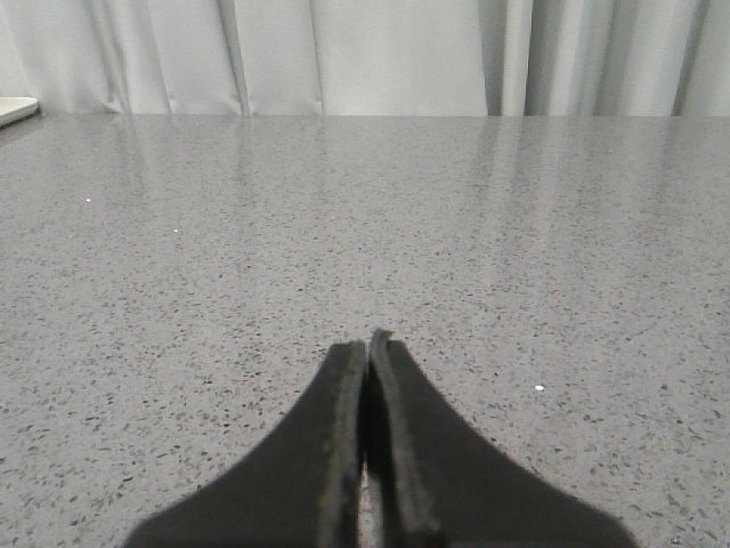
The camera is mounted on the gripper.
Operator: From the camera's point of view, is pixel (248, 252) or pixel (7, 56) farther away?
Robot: pixel (7, 56)
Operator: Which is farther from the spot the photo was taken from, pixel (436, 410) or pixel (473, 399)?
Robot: pixel (473, 399)
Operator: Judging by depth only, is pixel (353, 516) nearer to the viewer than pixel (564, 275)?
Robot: yes
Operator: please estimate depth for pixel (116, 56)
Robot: 66.3 cm
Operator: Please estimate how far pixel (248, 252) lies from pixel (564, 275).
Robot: 18.5 cm
